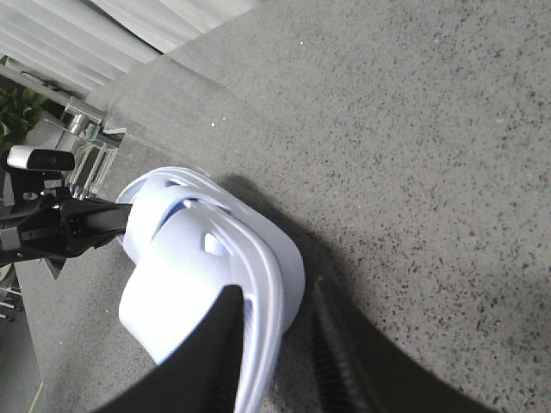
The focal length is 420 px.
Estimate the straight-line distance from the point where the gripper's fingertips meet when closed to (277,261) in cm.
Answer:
13.8

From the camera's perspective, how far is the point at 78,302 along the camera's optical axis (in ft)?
2.234

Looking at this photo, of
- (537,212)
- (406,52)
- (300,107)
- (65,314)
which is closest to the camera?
(537,212)

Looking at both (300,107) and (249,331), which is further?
(300,107)

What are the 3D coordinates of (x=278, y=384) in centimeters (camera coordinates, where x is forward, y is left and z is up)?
(28.4, 0.0, -12.5)

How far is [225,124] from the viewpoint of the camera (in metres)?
0.528

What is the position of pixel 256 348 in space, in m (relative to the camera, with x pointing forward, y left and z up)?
(0.219, 0.011, -0.078)

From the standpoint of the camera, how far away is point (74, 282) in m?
0.743

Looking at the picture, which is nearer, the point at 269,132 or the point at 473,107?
the point at 473,107

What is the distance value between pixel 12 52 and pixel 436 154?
1654 millimetres

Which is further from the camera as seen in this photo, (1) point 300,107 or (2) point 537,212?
(1) point 300,107

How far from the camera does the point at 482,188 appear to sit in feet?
0.753

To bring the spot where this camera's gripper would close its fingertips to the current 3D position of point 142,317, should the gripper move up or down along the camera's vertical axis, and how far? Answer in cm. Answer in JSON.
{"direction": "down", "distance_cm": 4.7}

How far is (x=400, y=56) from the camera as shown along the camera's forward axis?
0.326m

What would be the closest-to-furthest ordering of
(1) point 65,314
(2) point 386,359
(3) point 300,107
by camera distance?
(2) point 386,359, (3) point 300,107, (1) point 65,314

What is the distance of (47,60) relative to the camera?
1418mm

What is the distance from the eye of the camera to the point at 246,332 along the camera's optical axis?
0.225 meters

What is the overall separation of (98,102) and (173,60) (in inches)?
24.40

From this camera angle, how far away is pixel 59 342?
67.2 centimetres

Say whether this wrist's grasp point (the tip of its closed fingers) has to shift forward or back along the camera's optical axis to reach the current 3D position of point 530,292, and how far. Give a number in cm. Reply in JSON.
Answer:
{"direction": "forward", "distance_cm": 7.4}

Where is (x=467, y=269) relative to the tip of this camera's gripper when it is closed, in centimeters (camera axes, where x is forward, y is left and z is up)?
(10.1, -9.6, -0.5)

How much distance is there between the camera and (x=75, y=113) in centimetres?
112.7

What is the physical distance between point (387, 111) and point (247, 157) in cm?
17.9

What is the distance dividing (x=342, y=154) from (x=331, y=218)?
2.13 inches

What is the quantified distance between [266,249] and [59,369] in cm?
53.1

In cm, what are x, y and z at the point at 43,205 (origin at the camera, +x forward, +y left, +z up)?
(38.8, 21.5, -0.7)

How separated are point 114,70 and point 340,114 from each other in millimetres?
1052
